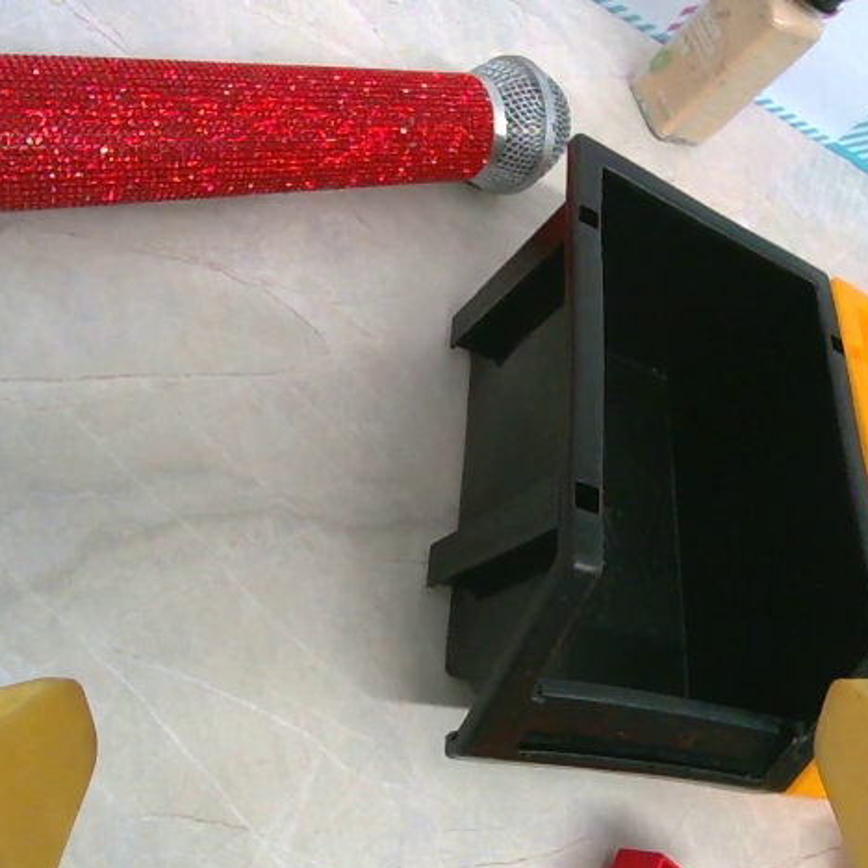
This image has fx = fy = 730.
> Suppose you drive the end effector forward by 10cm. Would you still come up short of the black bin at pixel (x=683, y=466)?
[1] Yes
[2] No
1
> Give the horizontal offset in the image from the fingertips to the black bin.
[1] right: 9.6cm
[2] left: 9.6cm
1
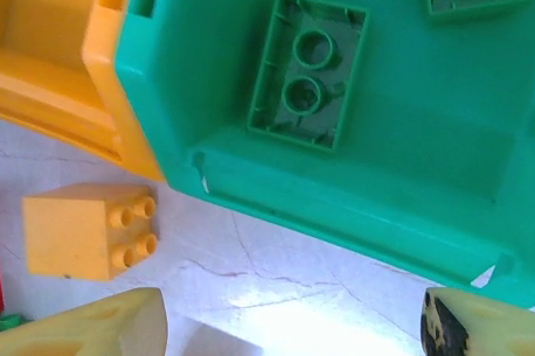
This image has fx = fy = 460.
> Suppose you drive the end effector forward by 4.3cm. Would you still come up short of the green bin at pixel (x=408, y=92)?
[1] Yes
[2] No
1
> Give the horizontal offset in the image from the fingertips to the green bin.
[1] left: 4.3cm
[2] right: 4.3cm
2
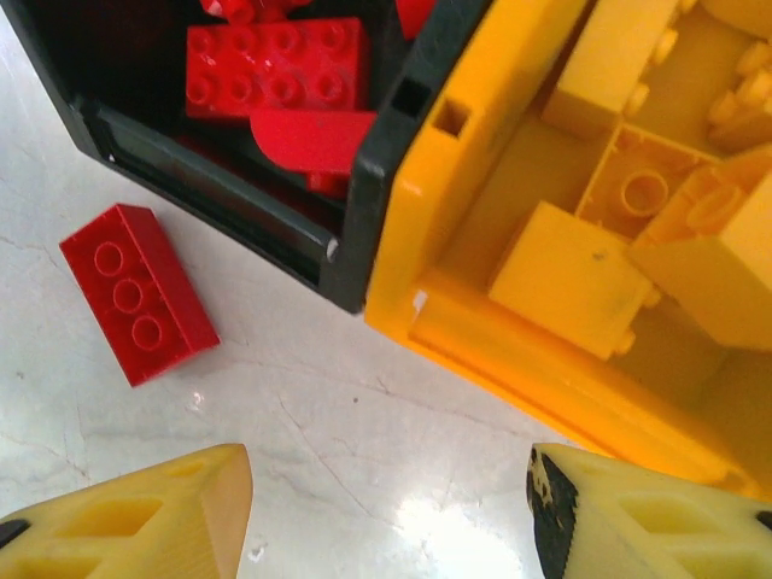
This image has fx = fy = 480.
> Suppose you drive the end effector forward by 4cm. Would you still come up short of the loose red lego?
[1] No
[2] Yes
2
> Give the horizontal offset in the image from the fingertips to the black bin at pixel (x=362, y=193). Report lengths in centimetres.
Left: 0.6cm.
